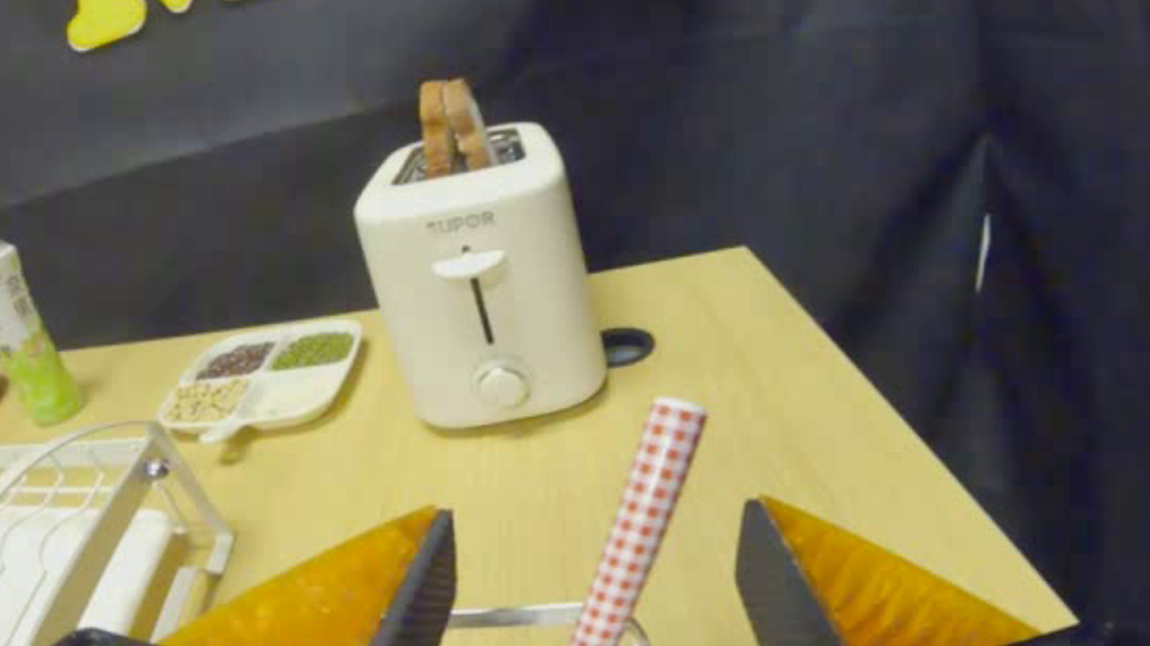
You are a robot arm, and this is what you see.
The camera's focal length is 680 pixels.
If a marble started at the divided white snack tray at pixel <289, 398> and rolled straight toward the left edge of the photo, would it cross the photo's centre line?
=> No.
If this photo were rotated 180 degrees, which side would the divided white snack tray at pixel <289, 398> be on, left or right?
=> Right.
